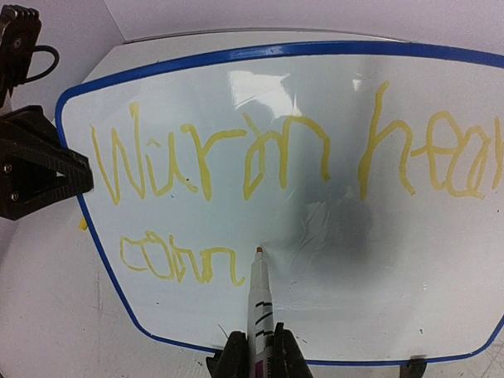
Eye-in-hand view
Input: Alignment to the marker, two components please: lateral and vertical. Give it in centimetres.
Output: Left: 0.2 centimetres and up: 0.8 centimetres
Input: the 3d offset from hand to the whiteboard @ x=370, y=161 in hand frame
Options: right: 4.7 centimetres, down: 4.9 centimetres and forward: 5.3 centimetres | left: 4.7 centimetres, up: 4.9 centimetres and forward: 5.3 centimetres | left: 4.7 centimetres, down: 4.9 centimetres and forward: 5.3 centimetres | right: 4.7 centimetres, up: 4.9 centimetres and forward: 5.3 centimetres
Output: right: 4.7 centimetres, up: 4.9 centimetres and forward: 5.3 centimetres
